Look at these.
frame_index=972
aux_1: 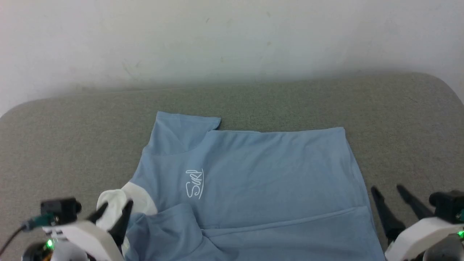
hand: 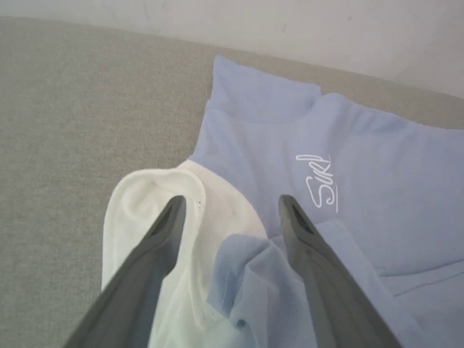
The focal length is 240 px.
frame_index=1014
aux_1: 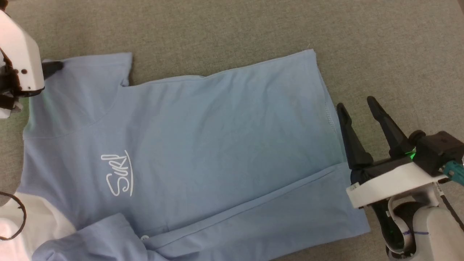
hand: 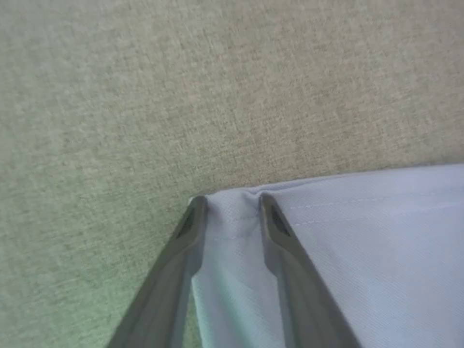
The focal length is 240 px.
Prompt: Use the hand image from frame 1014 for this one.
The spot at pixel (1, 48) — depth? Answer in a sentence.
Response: From where the picture was taken, the spot at pixel (1, 48) is about 8.2 cm away.

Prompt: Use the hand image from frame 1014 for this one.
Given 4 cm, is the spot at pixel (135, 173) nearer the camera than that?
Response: no

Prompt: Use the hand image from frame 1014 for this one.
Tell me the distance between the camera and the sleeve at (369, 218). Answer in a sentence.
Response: The distance between the lens and the sleeve at (369, 218) is 9.7 cm.

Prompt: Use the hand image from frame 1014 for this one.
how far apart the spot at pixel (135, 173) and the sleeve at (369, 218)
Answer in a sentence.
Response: Taking depth into account, the spot at pixel (135, 173) and the sleeve at (369, 218) are 9.5 cm apart.

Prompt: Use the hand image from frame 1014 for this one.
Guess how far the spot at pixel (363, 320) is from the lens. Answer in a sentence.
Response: The distance from the camera to the spot at pixel (363, 320) is 9.5 cm.

